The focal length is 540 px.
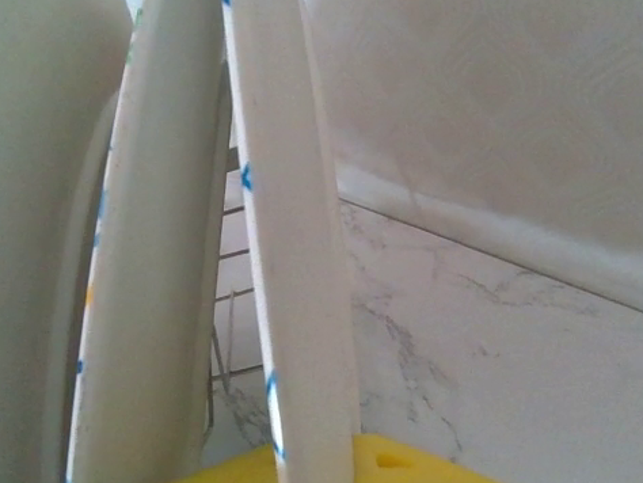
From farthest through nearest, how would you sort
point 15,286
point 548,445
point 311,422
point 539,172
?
point 539,172, point 548,445, point 15,286, point 311,422

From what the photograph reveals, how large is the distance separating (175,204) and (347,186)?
0.325 meters

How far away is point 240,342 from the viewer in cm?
34.2

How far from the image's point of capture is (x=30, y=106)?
0.090 m

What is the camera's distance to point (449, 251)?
346 mm

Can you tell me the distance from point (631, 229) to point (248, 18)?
243 millimetres

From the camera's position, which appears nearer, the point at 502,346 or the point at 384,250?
the point at 502,346

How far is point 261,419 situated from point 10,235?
23.8cm

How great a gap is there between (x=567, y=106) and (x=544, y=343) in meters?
0.125

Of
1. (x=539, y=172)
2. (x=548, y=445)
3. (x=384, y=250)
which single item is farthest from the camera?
(x=384, y=250)

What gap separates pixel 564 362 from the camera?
0.883ft

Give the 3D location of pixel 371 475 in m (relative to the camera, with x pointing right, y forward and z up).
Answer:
(0.007, 0.072, -0.032)

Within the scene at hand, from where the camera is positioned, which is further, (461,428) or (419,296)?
(419,296)

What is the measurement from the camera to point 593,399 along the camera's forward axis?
25.1 centimetres

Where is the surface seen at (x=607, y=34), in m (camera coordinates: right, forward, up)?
(0.106, 0.197, 0.077)

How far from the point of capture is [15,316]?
0.083 metres

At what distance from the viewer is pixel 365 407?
28.3 centimetres

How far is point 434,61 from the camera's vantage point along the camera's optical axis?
0.263 m

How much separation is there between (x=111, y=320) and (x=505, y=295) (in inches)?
10.95

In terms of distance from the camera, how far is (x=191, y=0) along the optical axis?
0.081 m

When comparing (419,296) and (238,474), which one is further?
(419,296)

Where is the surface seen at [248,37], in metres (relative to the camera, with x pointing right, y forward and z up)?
(-0.008, 0.062, 0.023)

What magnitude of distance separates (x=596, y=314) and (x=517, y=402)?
69 mm
